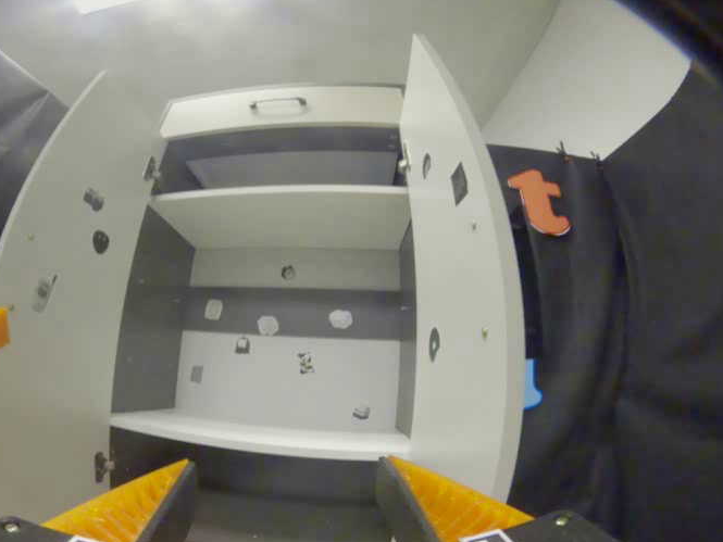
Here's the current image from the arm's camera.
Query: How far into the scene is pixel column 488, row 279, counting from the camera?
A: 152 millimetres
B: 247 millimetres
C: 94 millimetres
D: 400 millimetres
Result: B
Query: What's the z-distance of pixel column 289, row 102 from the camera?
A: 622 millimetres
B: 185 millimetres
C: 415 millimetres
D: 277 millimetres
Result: A
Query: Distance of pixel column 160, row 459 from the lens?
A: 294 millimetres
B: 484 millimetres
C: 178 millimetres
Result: B
